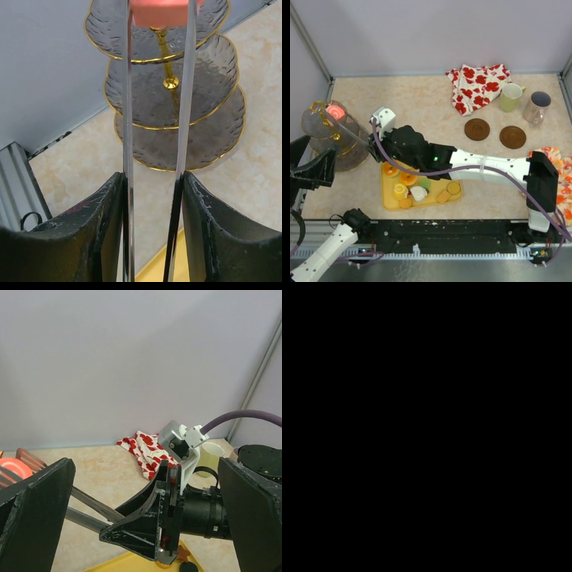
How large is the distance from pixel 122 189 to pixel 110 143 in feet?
1.249

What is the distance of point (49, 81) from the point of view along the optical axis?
504mm

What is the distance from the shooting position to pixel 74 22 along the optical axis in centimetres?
45.0

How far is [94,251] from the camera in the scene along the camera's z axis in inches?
2.85

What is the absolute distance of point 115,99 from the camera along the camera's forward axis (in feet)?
1.213

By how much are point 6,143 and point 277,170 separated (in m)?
0.528

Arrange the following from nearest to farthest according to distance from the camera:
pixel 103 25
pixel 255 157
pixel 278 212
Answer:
pixel 103 25
pixel 278 212
pixel 255 157

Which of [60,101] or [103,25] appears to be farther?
[60,101]

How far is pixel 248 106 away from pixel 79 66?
33.9 centimetres

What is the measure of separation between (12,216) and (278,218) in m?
0.447

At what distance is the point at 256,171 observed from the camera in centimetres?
40.3

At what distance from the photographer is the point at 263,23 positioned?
0.566 meters

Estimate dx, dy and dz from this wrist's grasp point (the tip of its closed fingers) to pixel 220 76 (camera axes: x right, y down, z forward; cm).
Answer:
(9.3, -10.4, 16.8)

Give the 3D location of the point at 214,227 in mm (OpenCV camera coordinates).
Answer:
(22, 25, 72)

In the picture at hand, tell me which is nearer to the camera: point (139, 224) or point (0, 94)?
point (139, 224)

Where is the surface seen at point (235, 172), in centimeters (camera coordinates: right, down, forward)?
(15.7, 5.3, 41.0)

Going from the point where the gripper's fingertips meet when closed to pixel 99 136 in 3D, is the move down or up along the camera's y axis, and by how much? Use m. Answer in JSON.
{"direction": "up", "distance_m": 0.031}

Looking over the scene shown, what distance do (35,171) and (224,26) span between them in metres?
0.536

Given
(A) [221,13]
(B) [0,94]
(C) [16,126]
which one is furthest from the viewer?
(C) [16,126]

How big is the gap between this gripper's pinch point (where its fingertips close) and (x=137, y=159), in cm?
28.6

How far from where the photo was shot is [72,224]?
7.8 centimetres

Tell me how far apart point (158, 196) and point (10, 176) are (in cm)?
29.9

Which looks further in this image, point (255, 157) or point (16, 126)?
point (16, 126)

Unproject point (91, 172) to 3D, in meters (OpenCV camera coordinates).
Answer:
(-0.090, 0.058, 0.478)

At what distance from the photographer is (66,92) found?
54.2cm

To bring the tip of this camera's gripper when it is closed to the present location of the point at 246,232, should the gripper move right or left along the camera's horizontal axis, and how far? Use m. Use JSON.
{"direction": "right", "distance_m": 0.020}

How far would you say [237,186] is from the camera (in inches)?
15.73
